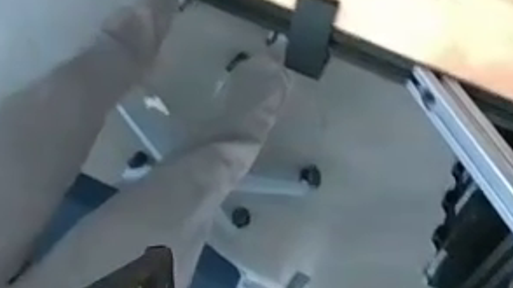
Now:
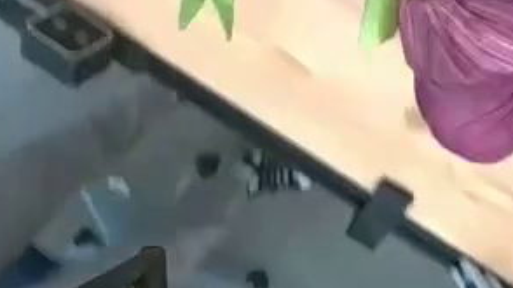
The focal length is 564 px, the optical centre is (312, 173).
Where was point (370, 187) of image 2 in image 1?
[290, 2]
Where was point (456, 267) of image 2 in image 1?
[410, 80]
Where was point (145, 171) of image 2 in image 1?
[176, 85]
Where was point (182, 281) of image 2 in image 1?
[238, 188]
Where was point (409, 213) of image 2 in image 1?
[340, 25]
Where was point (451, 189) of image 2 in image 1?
out of view
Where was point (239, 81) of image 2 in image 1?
out of view
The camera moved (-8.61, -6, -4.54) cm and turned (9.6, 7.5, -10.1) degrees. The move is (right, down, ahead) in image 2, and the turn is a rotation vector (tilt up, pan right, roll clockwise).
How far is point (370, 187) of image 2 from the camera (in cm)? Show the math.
Match in image 1: (290, 2)
Lens distortion: small
Without the rotation = (290, 2) rotated by (-9.6, -7.5, 10.1) degrees = (239, 92)
Parallax in x = 239 − 370 = -131 px
Pixels from centre = 239 − 312 = -73 px
Depth = (focal length × move right − pixels from centre × move ahead) ÷ parallax = (564 × (-8.61) − (-73) × (-4.54)) ÷ (-131) = (-4856.04 − 331.42) ÷ (-131) = -5187.46 ÷ (-131) = 39.6 cm
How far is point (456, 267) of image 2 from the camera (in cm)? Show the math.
Match in image 1: (410, 80)
Lens distortion: small
Without the rotation = (410, 80) rotated by (-9.6, -7.5, 10.1) degrees = (341, 187)
Parallax in x = 341 − 456 = -115 px
Pixels from centre = 341 − 312 = 29 px
Depth = (focal length × move right − pixels from centre × move ahead) ÷ parallax = (564 × (-8.61) − 29 × (-4.54)) ÷ (-115) = (-4856.04 − (-131.66)) ÷ (-115) = -4724.38 ÷ (-115) = 41.1 cm
